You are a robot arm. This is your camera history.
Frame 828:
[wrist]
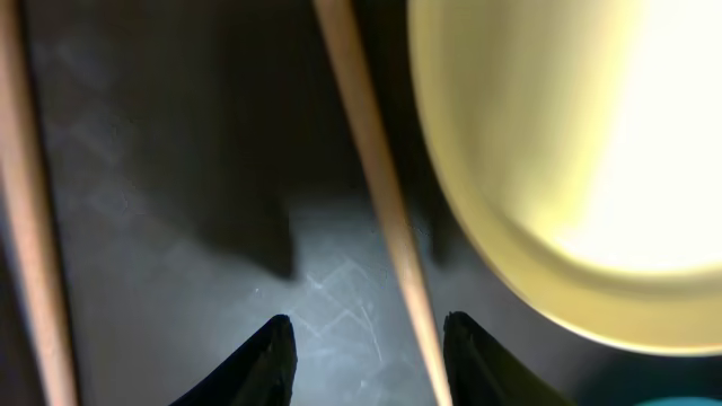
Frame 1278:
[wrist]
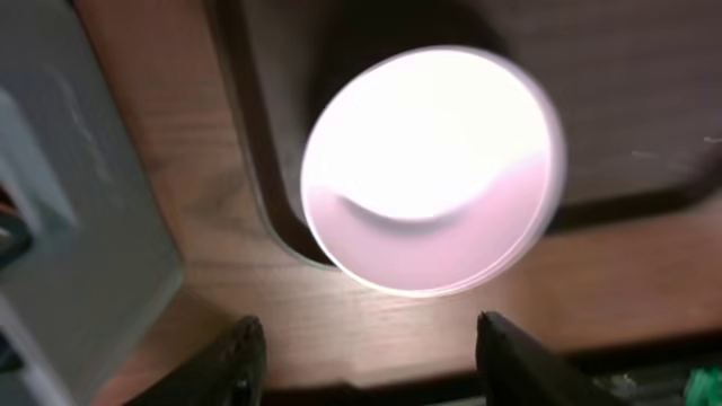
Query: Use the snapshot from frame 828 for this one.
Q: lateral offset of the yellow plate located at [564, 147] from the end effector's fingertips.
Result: 5.4 centimeters right.
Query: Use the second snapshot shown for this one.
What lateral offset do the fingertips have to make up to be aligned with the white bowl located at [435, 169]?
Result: 4.0 centimeters right.
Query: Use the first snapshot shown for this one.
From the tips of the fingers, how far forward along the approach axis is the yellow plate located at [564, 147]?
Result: 2.3 centimeters.
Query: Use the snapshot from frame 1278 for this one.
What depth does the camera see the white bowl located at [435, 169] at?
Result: 20.5 centimeters.
